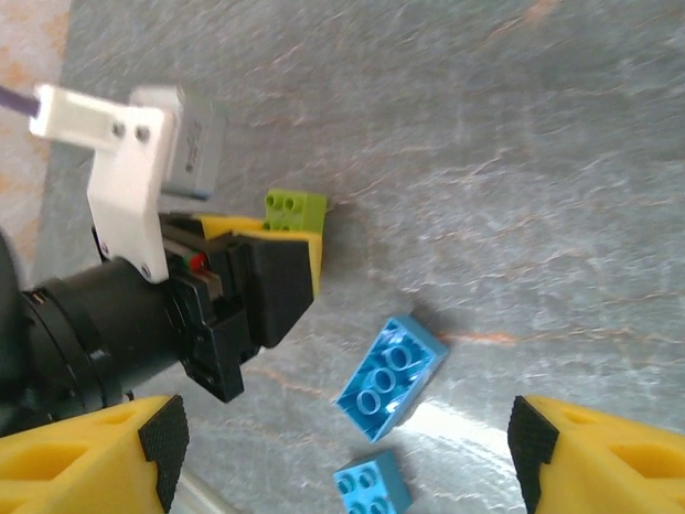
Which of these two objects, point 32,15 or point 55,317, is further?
point 32,15

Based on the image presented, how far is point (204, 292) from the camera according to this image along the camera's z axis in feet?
0.567

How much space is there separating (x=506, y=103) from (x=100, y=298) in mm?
211

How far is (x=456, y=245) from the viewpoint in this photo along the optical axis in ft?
0.770

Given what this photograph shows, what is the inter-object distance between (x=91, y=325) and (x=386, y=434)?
16.2 cm

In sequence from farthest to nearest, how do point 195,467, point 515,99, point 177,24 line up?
point 177,24 → point 195,467 → point 515,99

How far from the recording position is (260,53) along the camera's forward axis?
32.4cm

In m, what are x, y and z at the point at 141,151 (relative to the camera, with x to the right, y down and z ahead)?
(-0.078, -0.041, 0.167)

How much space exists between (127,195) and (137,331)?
5.4 centimetres

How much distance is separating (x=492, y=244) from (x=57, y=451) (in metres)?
0.201

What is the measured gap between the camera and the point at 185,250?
18.5cm

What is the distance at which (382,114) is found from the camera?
263mm

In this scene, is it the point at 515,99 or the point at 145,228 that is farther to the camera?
the point at 515,99

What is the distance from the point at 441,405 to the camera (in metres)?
0.236

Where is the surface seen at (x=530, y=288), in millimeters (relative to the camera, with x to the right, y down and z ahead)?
(93, 16, 213)

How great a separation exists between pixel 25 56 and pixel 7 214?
207 mm

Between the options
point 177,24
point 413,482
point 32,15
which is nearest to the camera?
point 413,482

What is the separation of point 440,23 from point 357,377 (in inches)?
8.12

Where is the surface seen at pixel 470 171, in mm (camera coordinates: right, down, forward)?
(69, -46, 231)

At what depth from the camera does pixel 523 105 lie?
0.711 ft

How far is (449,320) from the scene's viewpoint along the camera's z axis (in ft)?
0.774

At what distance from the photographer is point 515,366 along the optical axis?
216 millimetres

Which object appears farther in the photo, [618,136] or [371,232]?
[371,232]
